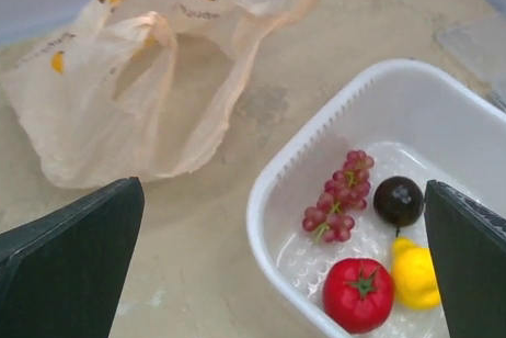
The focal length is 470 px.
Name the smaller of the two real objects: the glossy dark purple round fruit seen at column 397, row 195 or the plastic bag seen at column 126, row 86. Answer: the glossy dark purple round fruit
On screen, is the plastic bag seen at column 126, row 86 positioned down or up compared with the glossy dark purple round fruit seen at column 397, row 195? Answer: up
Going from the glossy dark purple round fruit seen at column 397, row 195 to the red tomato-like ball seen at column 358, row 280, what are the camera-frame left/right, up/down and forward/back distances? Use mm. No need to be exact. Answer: left: 57 mm, down: 78 mm, back: 79 mm
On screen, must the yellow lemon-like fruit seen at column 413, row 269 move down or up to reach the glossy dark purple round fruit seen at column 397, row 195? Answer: up
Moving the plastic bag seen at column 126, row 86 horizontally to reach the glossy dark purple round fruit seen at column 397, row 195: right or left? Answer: right
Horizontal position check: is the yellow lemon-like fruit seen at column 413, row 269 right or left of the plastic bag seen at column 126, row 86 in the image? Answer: right
